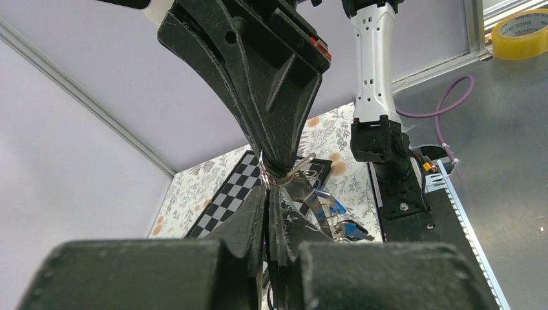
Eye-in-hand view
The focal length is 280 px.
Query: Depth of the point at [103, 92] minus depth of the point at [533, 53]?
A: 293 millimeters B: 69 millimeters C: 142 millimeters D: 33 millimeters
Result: A: 293 millimeters
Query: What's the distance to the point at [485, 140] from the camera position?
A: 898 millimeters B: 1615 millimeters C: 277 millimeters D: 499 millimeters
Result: D: 499 millimeters
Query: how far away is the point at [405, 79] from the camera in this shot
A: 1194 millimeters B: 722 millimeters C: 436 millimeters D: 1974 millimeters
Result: B: 722 millimeters
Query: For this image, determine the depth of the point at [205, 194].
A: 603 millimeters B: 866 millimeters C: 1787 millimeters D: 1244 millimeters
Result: B: 866 millimeters
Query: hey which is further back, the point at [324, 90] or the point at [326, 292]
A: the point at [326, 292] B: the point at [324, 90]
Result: B: the point at [324, 90]
